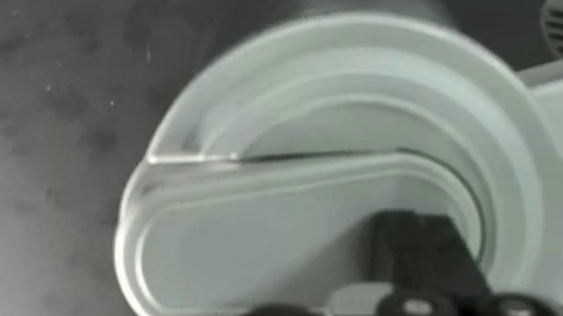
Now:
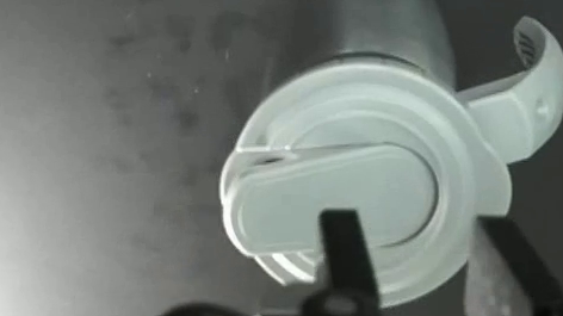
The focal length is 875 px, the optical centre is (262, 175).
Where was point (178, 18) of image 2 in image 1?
[80, 11]
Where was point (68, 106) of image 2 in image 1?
out of view
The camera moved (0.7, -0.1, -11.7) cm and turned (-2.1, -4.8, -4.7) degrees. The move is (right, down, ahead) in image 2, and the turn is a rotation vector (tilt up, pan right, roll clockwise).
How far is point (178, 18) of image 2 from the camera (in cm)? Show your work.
Match in image 1: (80, 11)
Lens distortion: small
Without the rotation = (80, 11) rotated by (2.1, 4.8, 4.7) degrees = (169, -31)
Disparity in y = -31 - 18 = -49 px
Pixels from centre = -31 - 175 = -206 px
Depth = (focal length · move down - pixels from centre · move ahead) / disparity = (875 · (-0.1) - (-206) · (-11.7)) / (-49) = (-87.5 - 2410.2) / (-49) = -2497.7 / (-49) = 51.0 cm
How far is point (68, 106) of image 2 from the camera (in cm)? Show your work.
Match in image 1: out of view, so can't triangulate
Depth by eye ≈ 54.9 cm
